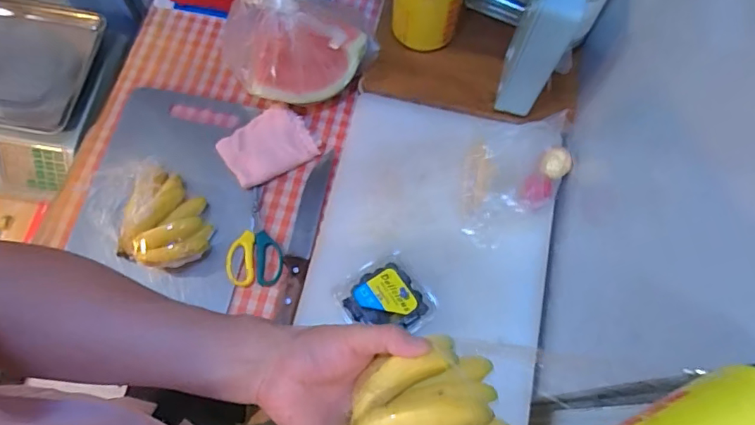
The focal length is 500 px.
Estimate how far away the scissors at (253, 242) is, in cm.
69.2
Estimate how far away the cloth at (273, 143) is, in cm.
72.4
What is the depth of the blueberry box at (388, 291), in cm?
62.9
